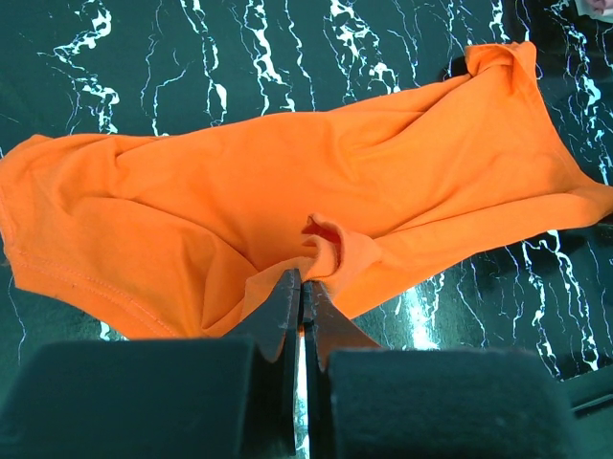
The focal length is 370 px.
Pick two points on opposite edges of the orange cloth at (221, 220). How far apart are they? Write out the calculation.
Actual span ≈ 59.9 cm
Endpoints: (11, 263), (567, 150)
Span in pixels = √((567 - 11)² + (263 - 150)²) = 567 px
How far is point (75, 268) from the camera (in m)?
0.30
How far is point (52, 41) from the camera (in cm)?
33.3
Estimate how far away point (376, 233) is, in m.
0.39
